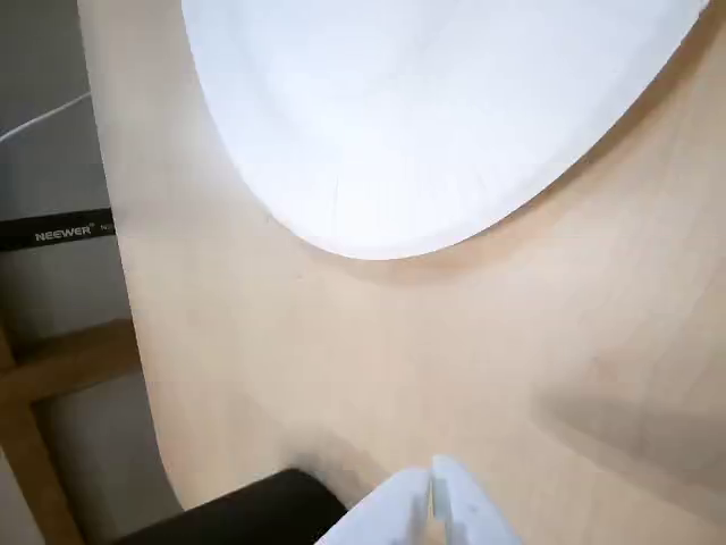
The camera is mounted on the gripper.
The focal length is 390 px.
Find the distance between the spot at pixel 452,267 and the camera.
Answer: 11.6 centimetres, roughly.
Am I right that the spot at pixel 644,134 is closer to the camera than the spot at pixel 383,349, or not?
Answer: Yes.
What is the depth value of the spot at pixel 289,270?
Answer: I'd say 17.1 centimetres.
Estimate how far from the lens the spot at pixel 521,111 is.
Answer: Estimated at 8.9 centimetres.
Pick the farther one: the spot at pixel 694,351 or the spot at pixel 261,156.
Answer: The spot at pixel 261,156 is further away.
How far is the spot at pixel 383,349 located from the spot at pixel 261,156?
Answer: ~9.0 centimetres
